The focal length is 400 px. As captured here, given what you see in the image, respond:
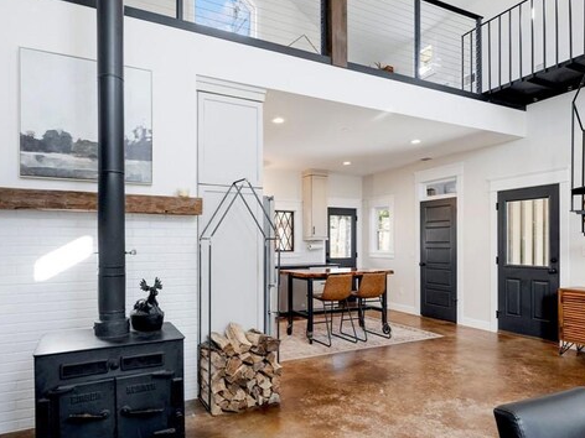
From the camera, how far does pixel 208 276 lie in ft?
10.8

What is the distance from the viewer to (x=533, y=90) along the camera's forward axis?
5194 millimetres

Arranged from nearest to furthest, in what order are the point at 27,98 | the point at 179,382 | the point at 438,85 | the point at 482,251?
the point at 179,382 < the point at 27,98 < the point at 438,85 < the point at 482,251

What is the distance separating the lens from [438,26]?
7010 millimetres

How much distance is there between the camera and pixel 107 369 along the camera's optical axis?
199 centimetres

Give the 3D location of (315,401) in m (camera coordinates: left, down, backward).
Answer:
(-0.18, 1.48, -3.18)

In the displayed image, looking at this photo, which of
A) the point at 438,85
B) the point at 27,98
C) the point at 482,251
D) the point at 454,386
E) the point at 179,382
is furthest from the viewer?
the point at 482,251

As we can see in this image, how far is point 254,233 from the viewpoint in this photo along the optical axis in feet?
11.7

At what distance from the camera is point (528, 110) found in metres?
5.65

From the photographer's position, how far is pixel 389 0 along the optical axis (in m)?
6.85

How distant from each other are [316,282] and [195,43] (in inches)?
196

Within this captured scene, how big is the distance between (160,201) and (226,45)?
1501 millimetres

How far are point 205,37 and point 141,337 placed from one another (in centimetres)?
248

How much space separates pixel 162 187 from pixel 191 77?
0.94m

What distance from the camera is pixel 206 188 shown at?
10.9 feet

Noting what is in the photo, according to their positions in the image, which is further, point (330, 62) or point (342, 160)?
point (342, 160)

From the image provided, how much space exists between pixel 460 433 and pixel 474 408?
494 mm

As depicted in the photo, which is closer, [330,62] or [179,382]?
[179,382]

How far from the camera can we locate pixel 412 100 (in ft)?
15.0

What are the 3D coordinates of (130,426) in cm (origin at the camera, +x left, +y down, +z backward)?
(86, 110, -201)

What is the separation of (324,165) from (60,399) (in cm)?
611

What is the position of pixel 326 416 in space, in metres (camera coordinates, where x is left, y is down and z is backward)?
(-0.25, 1.46, -2.90)

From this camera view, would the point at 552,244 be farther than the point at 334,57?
Yes
